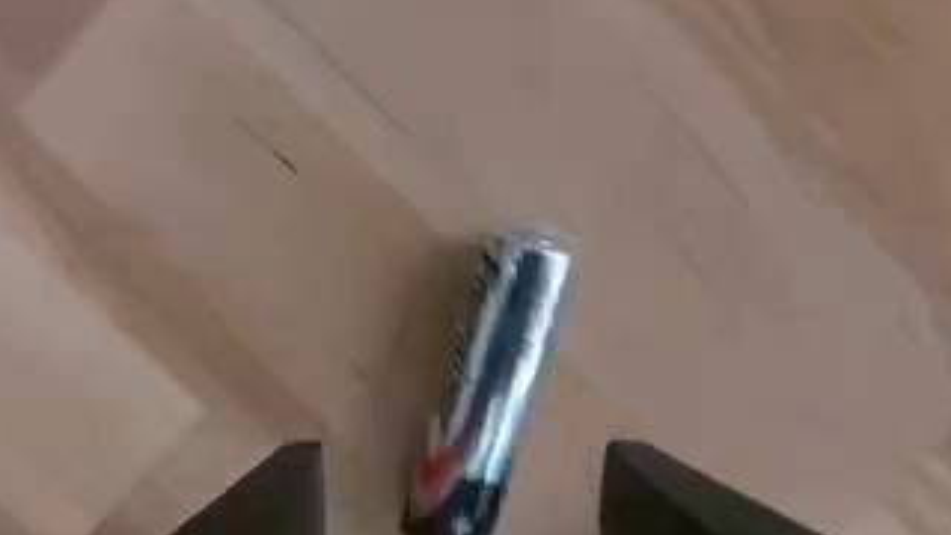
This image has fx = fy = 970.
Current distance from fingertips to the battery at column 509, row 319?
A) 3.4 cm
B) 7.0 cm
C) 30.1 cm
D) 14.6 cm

A

